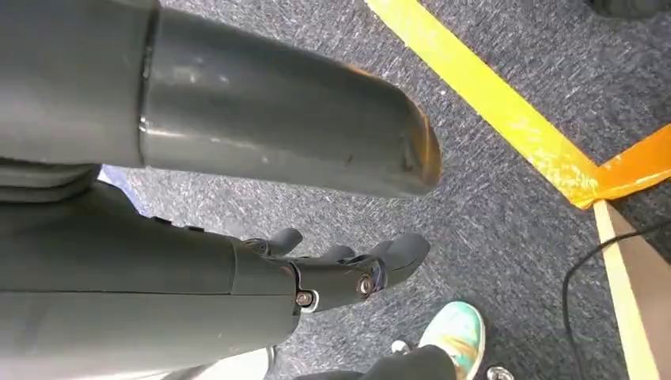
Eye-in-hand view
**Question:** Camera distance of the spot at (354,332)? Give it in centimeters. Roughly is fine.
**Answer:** It's about 85 centimeters away.

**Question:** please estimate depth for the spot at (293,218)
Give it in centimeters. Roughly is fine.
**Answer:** Estimated at 85 centimeters.

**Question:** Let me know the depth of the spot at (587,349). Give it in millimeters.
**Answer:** Somewhere near 575 millimeters.

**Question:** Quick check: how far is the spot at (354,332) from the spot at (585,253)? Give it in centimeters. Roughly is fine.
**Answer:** Roughly 53 centimeters.

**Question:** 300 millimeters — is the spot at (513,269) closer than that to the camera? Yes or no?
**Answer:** No

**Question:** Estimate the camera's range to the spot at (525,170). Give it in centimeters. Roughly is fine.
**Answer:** Maybe 56 centimeters.

